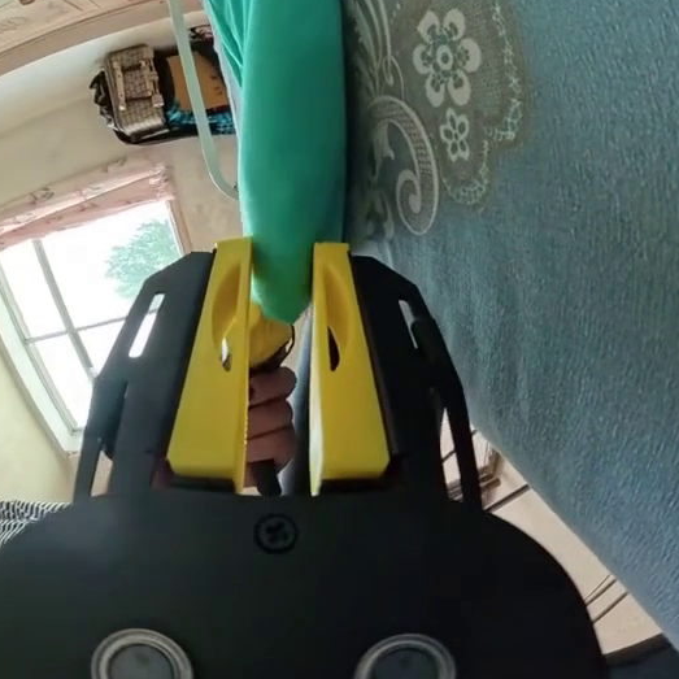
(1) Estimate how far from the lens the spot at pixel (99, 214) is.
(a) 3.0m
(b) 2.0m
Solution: (a)
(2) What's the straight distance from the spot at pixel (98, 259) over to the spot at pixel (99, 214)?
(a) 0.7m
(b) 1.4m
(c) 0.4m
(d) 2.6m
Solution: (a)
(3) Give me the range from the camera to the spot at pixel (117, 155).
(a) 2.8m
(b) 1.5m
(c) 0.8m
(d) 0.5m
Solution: (a)
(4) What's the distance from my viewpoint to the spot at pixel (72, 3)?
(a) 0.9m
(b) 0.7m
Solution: (a)
